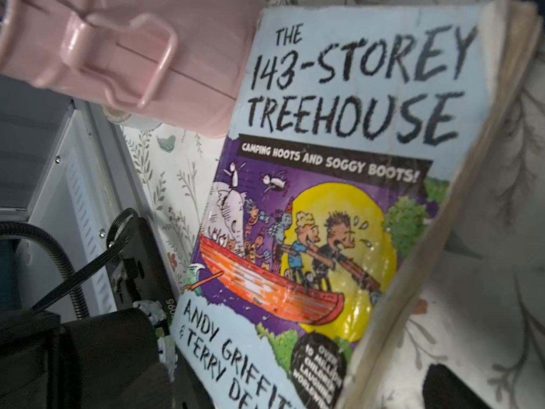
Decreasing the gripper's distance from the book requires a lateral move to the right.
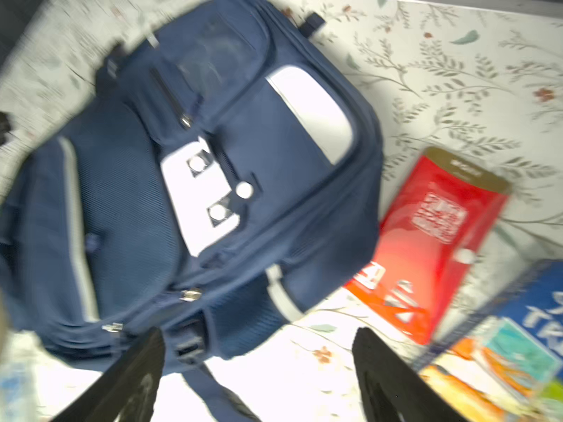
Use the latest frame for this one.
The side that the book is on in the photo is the right.
